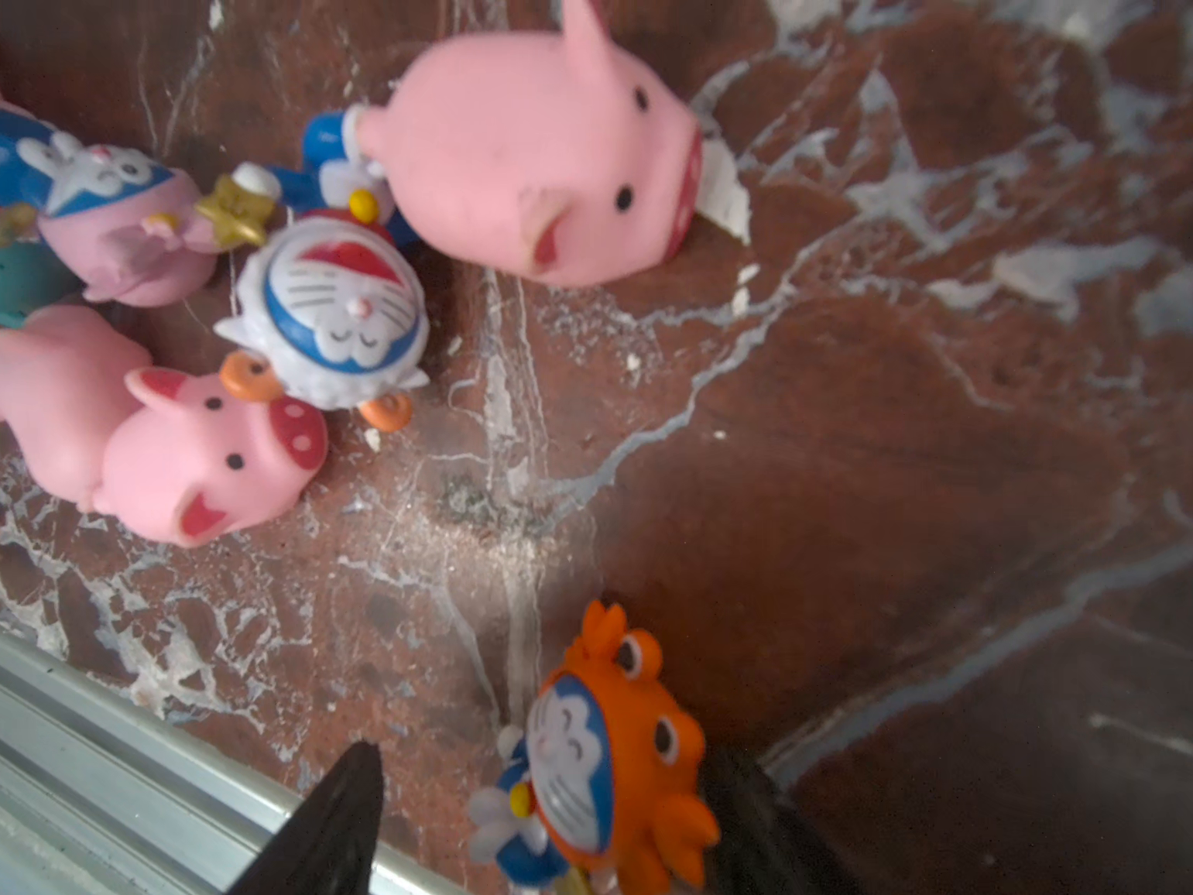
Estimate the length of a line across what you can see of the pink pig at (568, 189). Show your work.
Actual size ≈ 4.2 cm
Edge pixels: (441, 42), (638, 270)
Size in the image = sqrt((638 - 441)^2 + (270 - 42)^2) = 301 px
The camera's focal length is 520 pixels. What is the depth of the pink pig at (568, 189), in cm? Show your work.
Depth = focal length * actual size / size in the image = 520 * 4.2 / 301 = 7.3 cm
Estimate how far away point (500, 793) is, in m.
0.102
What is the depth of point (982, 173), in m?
0.072
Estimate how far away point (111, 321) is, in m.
0.141
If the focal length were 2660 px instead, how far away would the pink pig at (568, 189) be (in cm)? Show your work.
Depth = focal length * actual size / size in the image = 2660 * 4.2 / 301 = 37.1 cm
